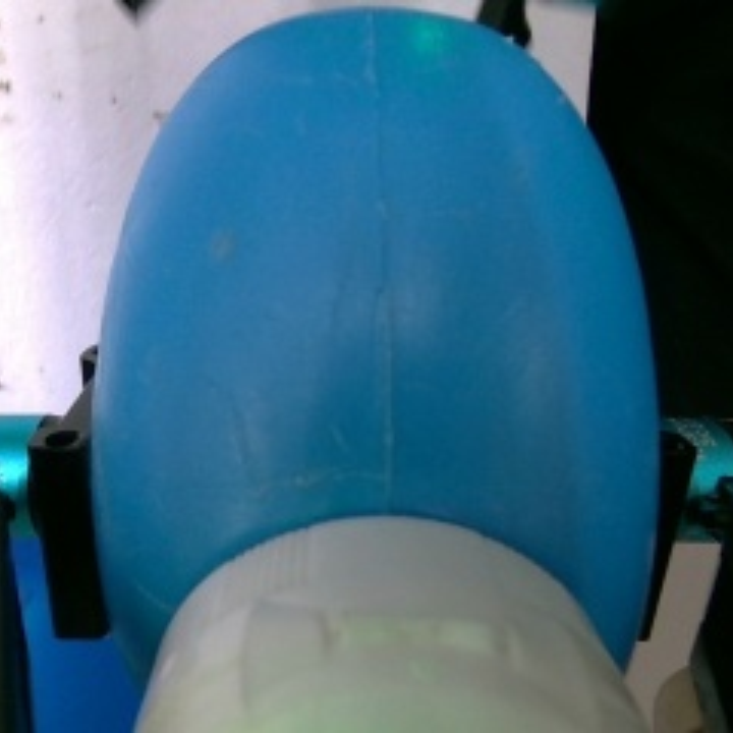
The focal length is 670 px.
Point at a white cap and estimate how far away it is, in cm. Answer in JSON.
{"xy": [383, 624], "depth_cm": 5.3}
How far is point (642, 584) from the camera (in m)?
0.07
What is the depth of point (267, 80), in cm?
7.6
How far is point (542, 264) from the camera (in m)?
0.07
